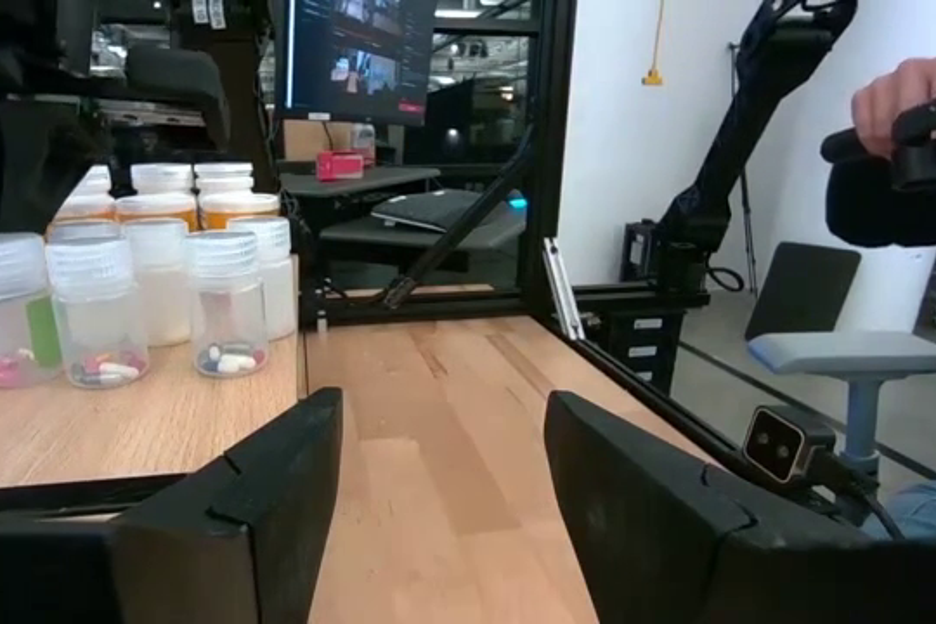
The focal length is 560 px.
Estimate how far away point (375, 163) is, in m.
1.280
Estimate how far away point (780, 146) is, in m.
2.597
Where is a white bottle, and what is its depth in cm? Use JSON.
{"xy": [0, 259], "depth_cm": 22.2}
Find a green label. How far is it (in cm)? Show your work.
Pixel: (39, 309)
Endpoints: (37, 300), (49, 366)
Apparent span = √((49 - 37)² + (366 - 300)²) = 67 px
Physical span ≈ 2.8 cm
Distance from the camera = focal length × physical span / apparent span = 560 × 2.8 / 67 = 23.4 cm
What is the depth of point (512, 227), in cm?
91.4
